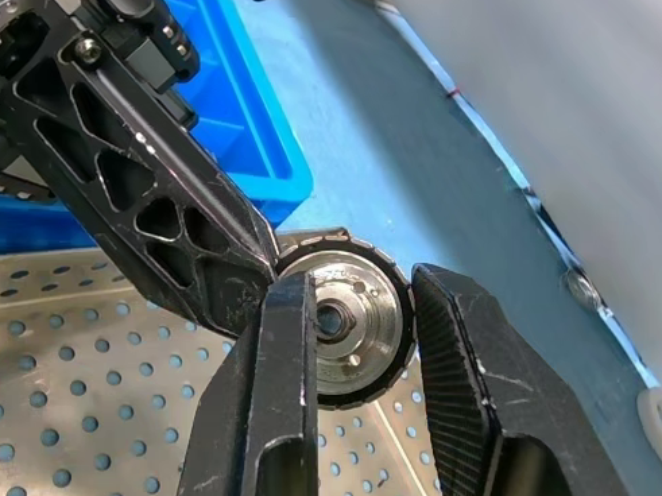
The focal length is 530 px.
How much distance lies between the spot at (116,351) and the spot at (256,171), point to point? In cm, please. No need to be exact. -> 11 centimetres.
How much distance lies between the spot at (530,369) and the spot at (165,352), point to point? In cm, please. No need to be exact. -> 18 centimetres.
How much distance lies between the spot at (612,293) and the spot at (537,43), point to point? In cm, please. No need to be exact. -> 29 centimetres.
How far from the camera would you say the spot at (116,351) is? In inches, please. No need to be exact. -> 8 inches.
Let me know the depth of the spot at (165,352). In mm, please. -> 219 millimetres.
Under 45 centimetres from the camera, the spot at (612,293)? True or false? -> False.
